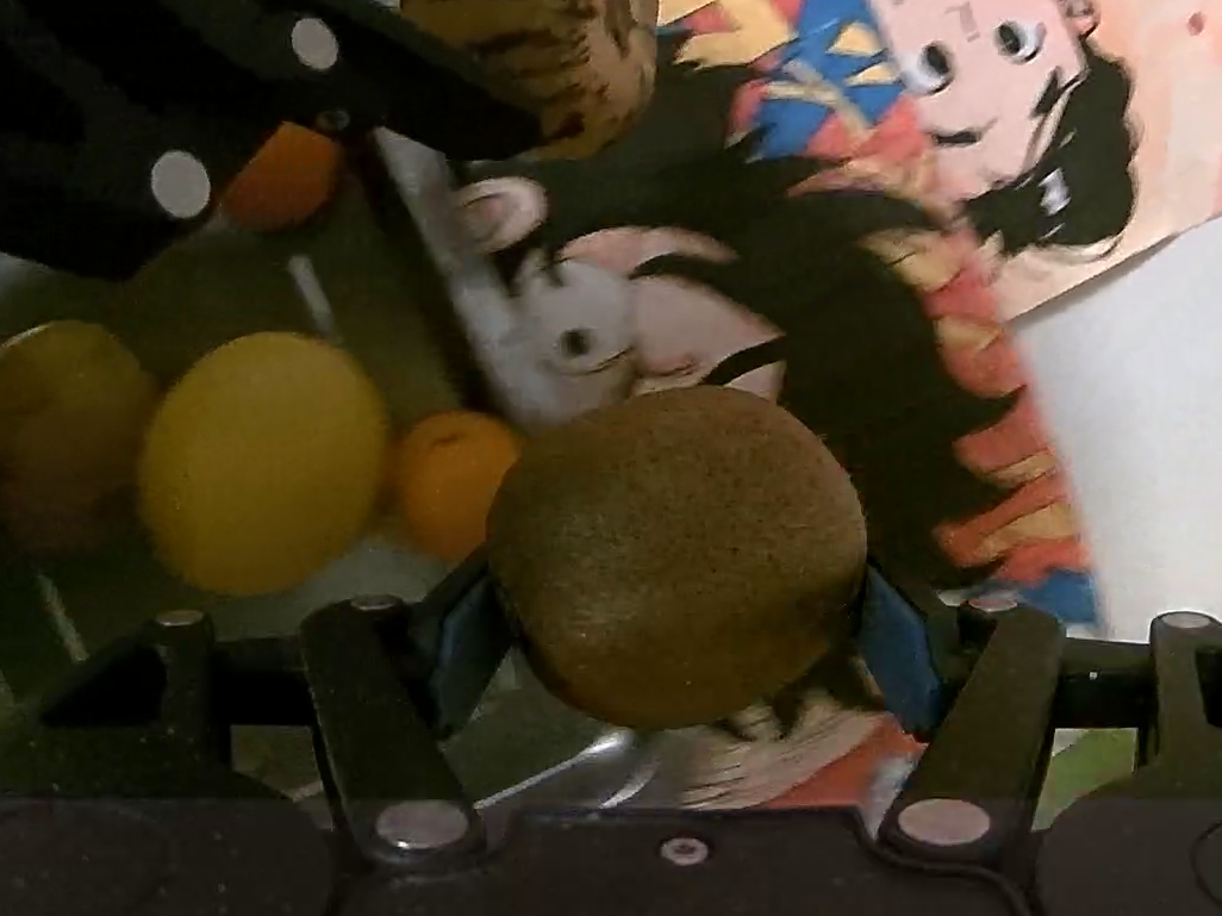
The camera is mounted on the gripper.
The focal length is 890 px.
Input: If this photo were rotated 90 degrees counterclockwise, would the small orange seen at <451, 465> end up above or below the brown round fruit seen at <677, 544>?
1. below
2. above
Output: 1. below
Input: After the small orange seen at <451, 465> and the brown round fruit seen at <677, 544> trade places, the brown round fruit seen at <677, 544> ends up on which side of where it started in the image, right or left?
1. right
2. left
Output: 2. left
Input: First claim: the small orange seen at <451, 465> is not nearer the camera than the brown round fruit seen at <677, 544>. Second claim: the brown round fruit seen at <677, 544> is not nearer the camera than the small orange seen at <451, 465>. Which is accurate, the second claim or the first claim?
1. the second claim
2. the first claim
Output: 2. the first claim
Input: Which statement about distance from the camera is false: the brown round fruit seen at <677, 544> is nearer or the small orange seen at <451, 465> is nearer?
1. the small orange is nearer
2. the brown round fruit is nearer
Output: 1. the small orange is nearer
